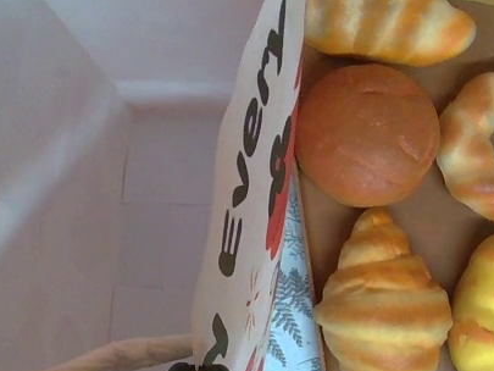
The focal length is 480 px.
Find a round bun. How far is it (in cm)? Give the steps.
Position in the image: (367, 133)
Endpoints: (367, 65), (367, 206)
Size in the image = 206 - 65 = 141 px
True size ~ 9.3 cm
Depth = focal length * true size / size in the image = 480 * 9.3 / 141 = 31.7 cm
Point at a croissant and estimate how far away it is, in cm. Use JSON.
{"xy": [383, 321], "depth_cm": 27.9}
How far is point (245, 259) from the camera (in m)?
0.123
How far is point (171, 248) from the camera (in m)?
0.347
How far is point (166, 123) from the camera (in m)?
0.354
